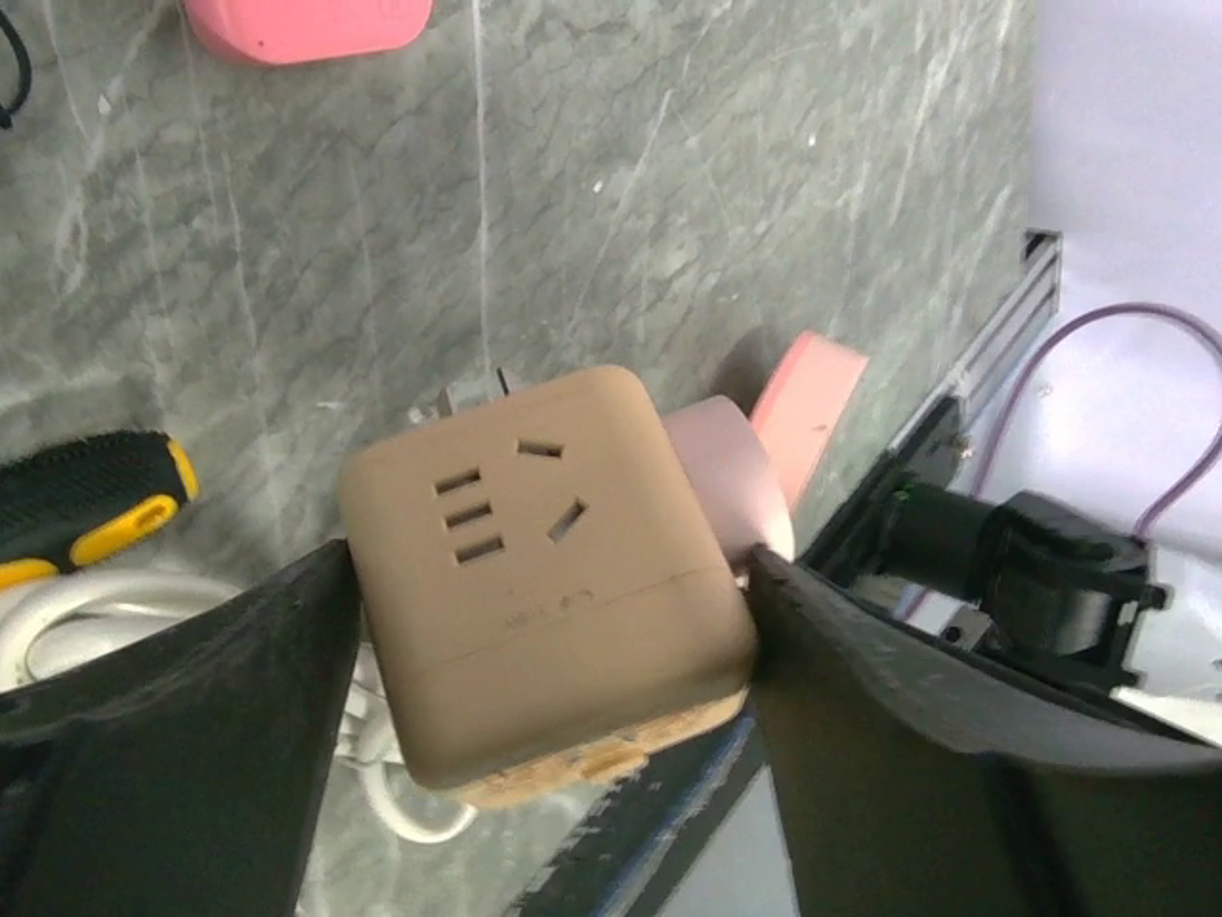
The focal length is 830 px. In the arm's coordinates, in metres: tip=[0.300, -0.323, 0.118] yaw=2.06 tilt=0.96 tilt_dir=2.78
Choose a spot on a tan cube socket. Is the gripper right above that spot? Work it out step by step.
Tan cube socket: pixel (552, 597)
Spot straight below the gripper: (278, 442)
Offset right in the image ≈ -0.019 m (measured in the arm's xy plane; from this camera angle, the point appears right of the landing spot)
Offset up in the image ≈ 0.007 m (measured in the arm's xy plane; from this camera angle, the point appears below the landing spot)
Image right, in the arm's axes = (cos(yaw), sin(yaw)) = (cos(2.06), sin(2.06)) = (-0.470, 0.883)
Image up, in the arm's axes = (-sin(yaw), cos(yaw)) = (-0.883, -0.470)
Move = offset right * image right + offset up * image up = -0.019 * (-0.470, 0.883) + 0.007 * (-0.883, -0.470) = (0.003, -0.020) m
Goal = tip + move = (0.300, -0.323) + (0.003, -0.020) = (0.303, -0.343) m
Length of the move = sqrt(0.003^2 + (-0.020)^2) = 0.02022 m
Lined up (within 0.02 m)? 0.02022 >= 0.02, so no
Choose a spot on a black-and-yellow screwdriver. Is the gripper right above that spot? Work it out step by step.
Black-and-yellow screwdriver: pixel (81, 497)
Spot straight below the gripper: (278, 442)
Offset right in the image ≈ -0.052 m
Offset up in the image ≈ 0.003 m
Image right, in the arm's axes = (cos(yaw), sin(yaw)) = (cos(2.06), sin(2.06)) = (-0.470, 0.883)
Image up, in the arm's axes = (-sin(yaw), cos(yaw)) = (-0.883, -0.470)
Move = offset right * image right + offset up * image up = -0.052 * (-0.470, 0.883) + 0.003 * (-0.883, -0.470) = (0.022, -0.047) m
Goal = tip + move = (0.300, -0.323) + (0.022, -0.047) = (0.322, -0.370) m
Length of the move = sqrt(0.022^2 + (-0.047)^2) = 0.052 m
Lined up (within 0.02 m)? 0.052 >= 0.02, so no
